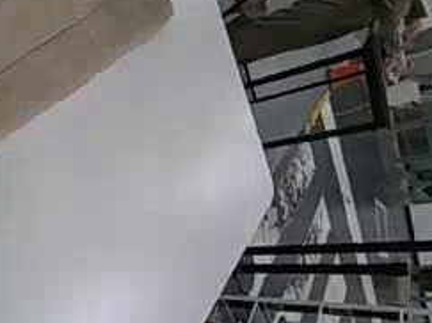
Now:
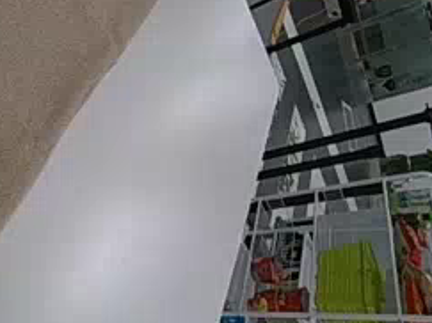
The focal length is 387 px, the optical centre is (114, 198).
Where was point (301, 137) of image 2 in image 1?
[324, 232]
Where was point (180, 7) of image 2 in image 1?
[131, 91]
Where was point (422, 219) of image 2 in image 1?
out of view
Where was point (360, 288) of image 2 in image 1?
out of view
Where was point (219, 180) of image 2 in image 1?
[139, 320]
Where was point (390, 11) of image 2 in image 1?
out of view
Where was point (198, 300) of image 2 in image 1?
out of view
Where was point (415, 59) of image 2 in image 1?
out of view
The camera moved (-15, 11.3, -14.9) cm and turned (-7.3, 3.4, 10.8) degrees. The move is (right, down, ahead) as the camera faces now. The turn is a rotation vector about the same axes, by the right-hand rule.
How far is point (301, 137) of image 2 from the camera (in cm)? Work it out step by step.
Match in image 1: (324, 232)
Lens distortion: small
Corrected for the turn = (324, 232) rotated by (7.3, -3.4, -10.8) degrees = (294, 146)
Parallax in y = 146 − 137 = 9 px, too small to triangulate
Depth by eye ≈ 443.2 cm
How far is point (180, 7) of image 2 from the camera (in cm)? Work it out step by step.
Match in image 1: (131, 91)
Lens distortion: small
Corrected for the turn = (131, 91) rotated by (7.3, -3.4, -10.8) degrees = (82, 37)
Parallax in x = 82 − 180 = -98 px
Pixels from centre = 82 − 114 = -32 px
Depth = (focal length × move right − pixels from centre × move ahead) ÷ parallax = (387 × (-15) − (-32) × (-14.9)) ÷ (-98) = (-5805 − 476.8) ÷ (-98) = -6281.8 ÷ (-98) = 64.1 cm
